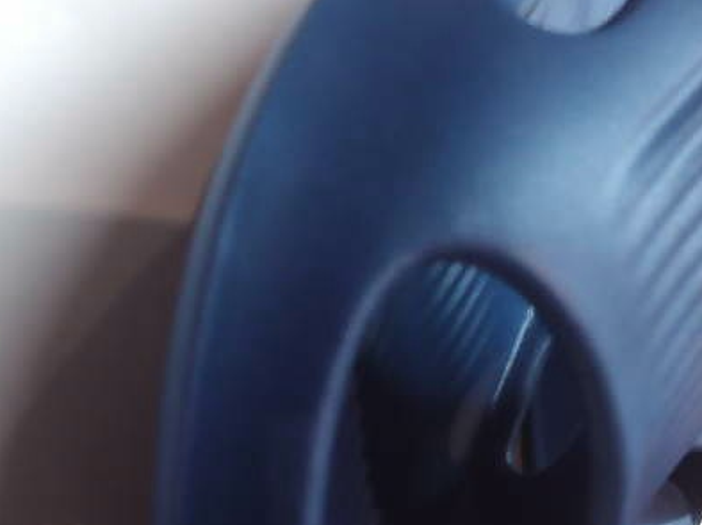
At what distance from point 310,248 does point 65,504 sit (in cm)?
5.8

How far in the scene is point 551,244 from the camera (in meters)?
0.098

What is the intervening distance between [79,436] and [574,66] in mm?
86

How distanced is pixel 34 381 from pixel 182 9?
0.073 metres

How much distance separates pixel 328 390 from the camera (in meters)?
0.088

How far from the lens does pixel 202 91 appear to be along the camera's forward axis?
5.87 inches

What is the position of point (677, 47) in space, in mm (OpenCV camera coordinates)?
(41, -27, 106)

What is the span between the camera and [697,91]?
10.8 cm

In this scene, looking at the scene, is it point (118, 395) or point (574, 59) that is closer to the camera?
point (574, 59)

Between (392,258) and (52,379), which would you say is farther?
(52,379)

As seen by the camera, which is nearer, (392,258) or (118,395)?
(392,258)

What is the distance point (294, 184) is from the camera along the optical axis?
3.58 inches

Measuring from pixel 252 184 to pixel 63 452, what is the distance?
5.4 centimetres

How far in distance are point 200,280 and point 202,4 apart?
0.081m

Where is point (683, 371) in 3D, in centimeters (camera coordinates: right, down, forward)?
(4.7, 1.6, 11.7)

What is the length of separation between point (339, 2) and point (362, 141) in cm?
1.7

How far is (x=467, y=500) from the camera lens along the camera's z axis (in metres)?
0.141

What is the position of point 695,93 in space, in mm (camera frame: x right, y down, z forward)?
(45, -22, 108)

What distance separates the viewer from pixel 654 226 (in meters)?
0.107

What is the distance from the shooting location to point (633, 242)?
0.345 ft

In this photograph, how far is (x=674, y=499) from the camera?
9.87 inches
